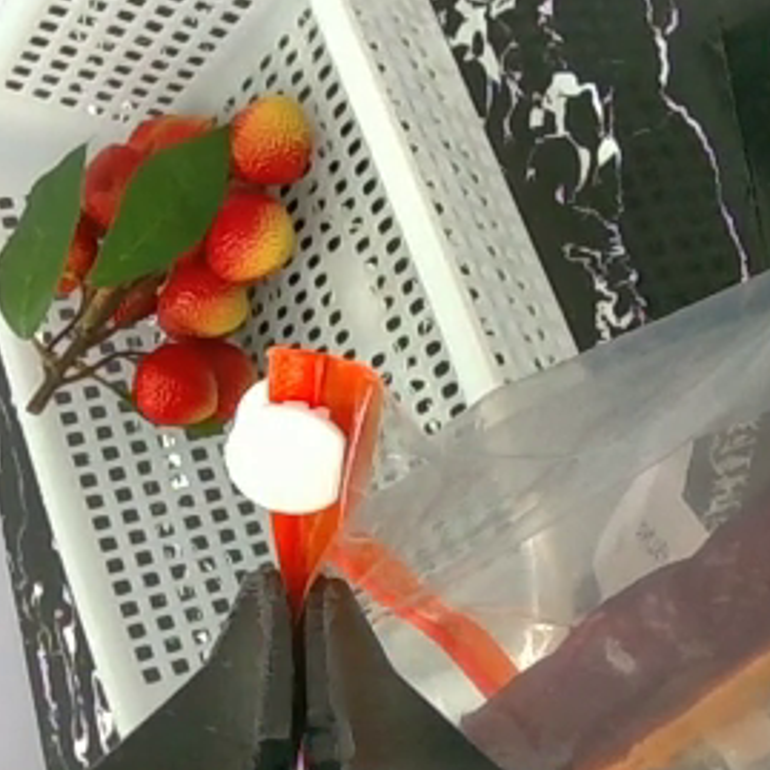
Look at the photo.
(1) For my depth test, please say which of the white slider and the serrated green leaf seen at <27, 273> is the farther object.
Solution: the serrated green leaf
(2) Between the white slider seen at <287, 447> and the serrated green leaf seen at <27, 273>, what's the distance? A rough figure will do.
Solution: approximately 0.34 m
